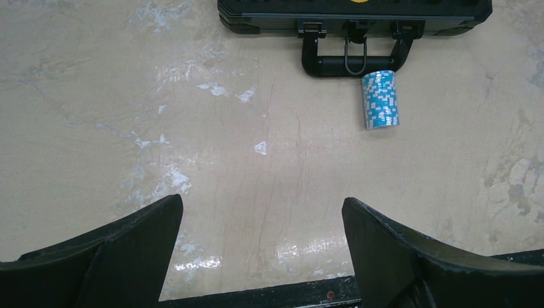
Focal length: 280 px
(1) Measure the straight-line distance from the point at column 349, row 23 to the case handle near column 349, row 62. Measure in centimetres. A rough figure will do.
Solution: Approximately 5 centimetres
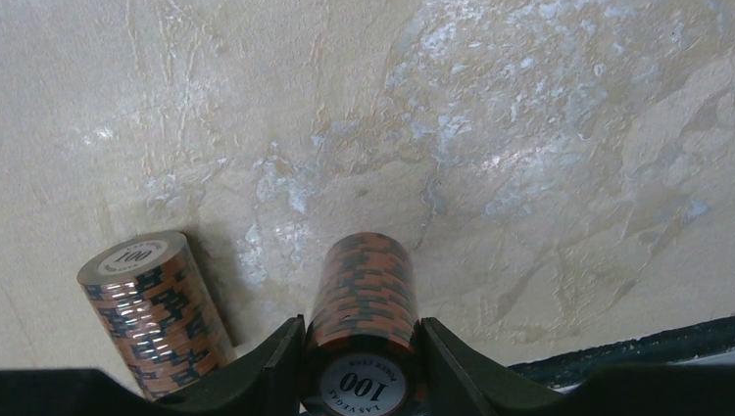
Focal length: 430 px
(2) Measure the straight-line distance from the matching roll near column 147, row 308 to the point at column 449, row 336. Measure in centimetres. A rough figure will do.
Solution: Approximately 11 centimetres
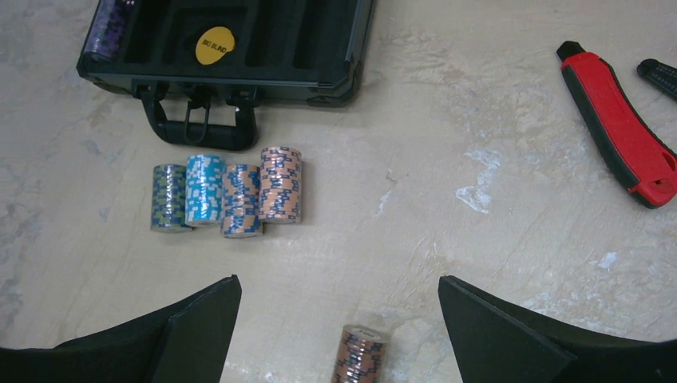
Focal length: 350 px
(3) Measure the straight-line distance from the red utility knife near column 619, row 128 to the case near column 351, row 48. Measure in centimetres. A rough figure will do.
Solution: Approximately 23 centimetres
